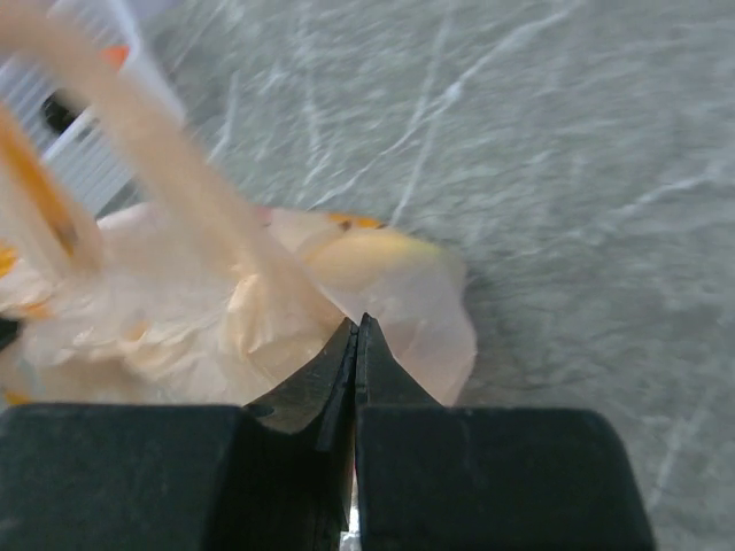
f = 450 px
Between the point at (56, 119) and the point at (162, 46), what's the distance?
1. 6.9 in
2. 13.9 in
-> 1
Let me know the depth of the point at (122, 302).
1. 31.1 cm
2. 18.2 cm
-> 1
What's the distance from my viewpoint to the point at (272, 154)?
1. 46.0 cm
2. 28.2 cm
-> 1
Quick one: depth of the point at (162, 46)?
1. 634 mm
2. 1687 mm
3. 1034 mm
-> 1
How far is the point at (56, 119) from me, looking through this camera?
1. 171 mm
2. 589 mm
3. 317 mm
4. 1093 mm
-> 2
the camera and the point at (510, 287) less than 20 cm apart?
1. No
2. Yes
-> 1
